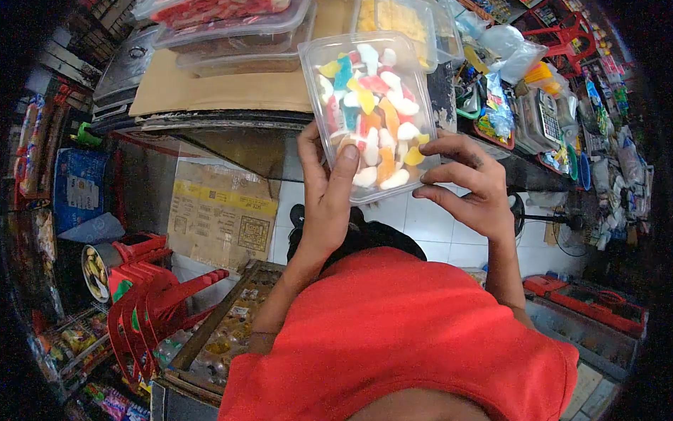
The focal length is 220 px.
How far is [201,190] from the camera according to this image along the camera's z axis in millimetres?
1203

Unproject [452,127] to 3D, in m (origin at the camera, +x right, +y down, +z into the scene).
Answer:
(0.165, -0.119, 0.264)

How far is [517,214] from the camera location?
1397mm

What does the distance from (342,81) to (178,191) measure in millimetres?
1438

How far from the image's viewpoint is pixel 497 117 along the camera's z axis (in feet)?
1.73

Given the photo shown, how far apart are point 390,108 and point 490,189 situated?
0.12 metres

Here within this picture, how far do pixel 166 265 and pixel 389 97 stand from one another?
168.4cm

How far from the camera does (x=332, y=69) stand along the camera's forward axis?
0.19 m

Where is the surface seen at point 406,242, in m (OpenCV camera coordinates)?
(0.168, 0.076, 0.504)

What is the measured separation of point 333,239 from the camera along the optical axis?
0.674 ft

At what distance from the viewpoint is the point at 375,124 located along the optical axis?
20.5cm

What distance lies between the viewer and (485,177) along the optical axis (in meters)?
0.16

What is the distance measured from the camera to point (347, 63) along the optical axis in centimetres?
18.1

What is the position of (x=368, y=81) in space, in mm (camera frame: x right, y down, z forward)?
(30, -122, 179)

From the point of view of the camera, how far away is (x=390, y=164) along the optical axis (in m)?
0.21

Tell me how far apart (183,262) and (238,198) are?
62.9 cm
